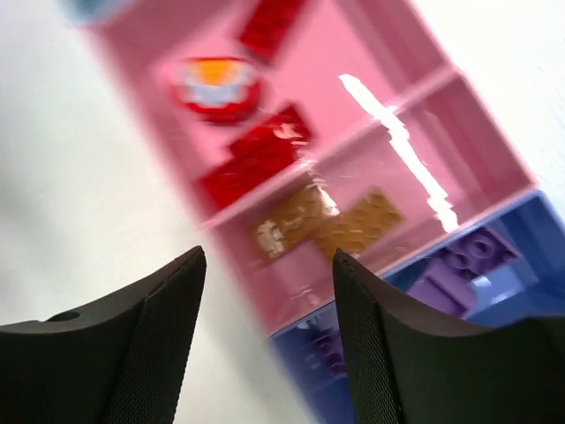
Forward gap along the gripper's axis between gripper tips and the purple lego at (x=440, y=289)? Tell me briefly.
0.012 meters more.
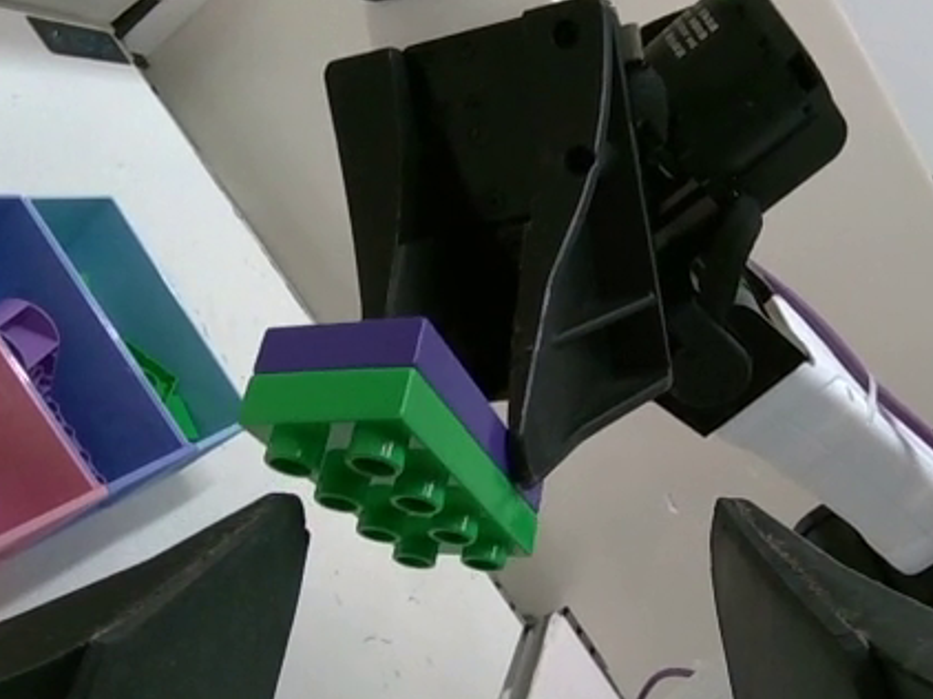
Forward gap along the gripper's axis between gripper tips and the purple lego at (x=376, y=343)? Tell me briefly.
0.017 meters more.
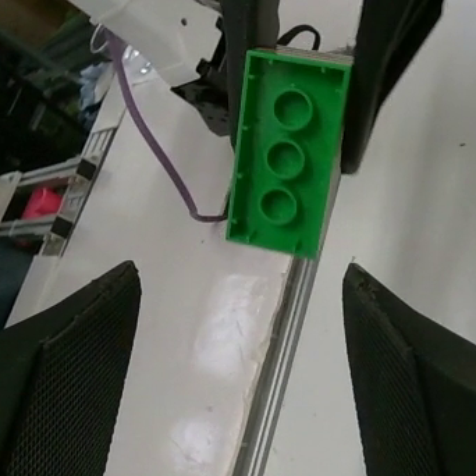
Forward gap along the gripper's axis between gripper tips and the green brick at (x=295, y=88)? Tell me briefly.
0.053 meters more.
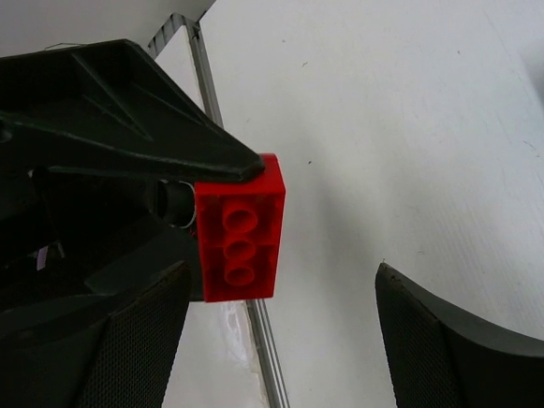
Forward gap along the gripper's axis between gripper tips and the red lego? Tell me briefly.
0.009 meters more.
